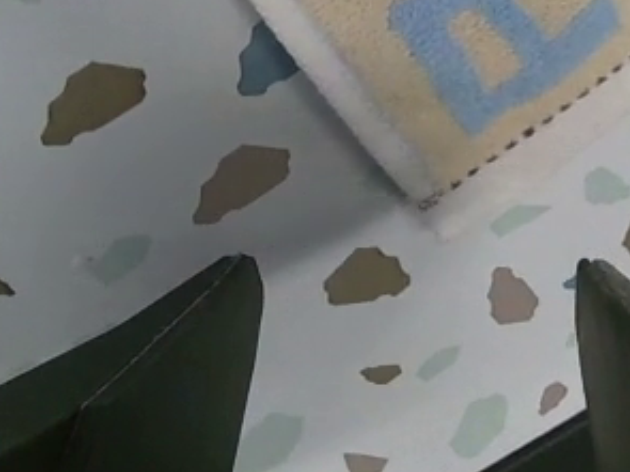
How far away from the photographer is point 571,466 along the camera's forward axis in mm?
241

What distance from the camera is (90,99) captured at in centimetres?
14.3

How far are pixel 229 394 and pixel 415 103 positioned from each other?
0.214 ft

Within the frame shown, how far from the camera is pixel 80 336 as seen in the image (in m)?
0.168

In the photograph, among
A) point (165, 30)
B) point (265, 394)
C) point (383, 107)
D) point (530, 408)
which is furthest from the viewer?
point (530, 408)

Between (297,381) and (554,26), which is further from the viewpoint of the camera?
(297,381)

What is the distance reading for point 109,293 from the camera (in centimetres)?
16.5

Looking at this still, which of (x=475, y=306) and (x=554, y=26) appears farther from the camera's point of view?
(x=475, y=306)

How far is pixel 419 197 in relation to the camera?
17.5 cm

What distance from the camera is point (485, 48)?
161 millimetres

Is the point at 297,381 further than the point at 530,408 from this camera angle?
No

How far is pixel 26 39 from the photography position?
0.443 ft

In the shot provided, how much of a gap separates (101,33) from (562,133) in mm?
98

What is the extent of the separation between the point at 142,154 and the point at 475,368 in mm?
102

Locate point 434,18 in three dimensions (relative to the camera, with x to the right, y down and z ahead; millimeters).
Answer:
(22, -41, 153)

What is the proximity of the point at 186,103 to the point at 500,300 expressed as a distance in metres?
0.092

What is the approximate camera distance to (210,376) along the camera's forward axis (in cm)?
12.5

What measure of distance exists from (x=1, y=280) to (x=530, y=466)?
0.492ft

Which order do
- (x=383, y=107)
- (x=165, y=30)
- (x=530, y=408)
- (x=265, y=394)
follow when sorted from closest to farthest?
(x=165, y=30) → (x=383, y=107) → (x=265, y=394) → (x=530, y=408)

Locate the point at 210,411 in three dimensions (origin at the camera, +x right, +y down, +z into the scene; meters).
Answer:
(-0.014, 0.024, 0.125)

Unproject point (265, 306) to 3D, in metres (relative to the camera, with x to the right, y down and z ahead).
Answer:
(-0.009, 0.014, 0.178)

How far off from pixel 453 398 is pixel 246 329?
8.6cm

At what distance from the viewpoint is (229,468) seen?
0.450 feet
